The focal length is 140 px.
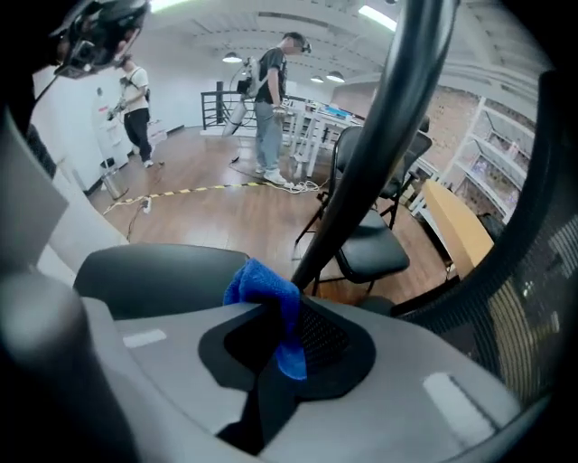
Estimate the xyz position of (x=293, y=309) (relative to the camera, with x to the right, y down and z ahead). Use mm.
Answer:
(2, 63, 98)

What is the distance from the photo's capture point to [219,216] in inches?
38.38

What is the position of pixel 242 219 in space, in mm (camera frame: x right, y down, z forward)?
(-370, -76, 1000)

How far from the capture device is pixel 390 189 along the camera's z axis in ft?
2.272

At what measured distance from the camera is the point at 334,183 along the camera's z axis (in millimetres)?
489

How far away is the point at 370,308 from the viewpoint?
0.661 metres

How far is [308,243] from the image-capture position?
3.147 ft

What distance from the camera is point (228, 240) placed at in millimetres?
865

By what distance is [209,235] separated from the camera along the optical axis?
861mm

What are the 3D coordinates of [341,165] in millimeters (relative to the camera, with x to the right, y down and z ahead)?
(192, -239, 469)

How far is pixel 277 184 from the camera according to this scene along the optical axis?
4.453 ft

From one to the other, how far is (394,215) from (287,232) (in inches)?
27.01

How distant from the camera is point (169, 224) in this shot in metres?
0.835

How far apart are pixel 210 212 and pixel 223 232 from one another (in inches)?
9.32
